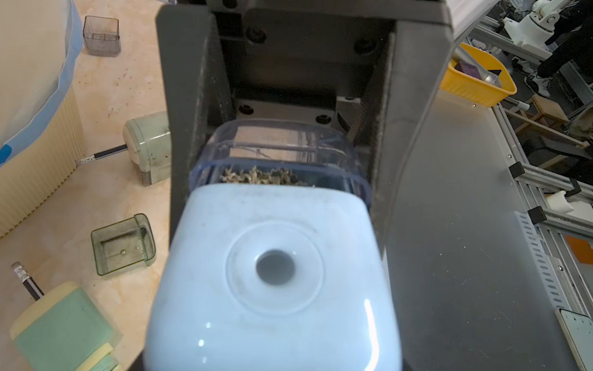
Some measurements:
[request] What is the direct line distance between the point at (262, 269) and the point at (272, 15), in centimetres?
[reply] 7.4
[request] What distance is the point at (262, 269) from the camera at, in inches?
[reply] 2.5
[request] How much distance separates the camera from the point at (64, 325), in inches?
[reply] 8.8
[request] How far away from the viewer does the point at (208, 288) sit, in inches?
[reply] 2.2
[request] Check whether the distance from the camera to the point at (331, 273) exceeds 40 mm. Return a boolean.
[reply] true
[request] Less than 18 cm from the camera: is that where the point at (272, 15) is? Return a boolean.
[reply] true
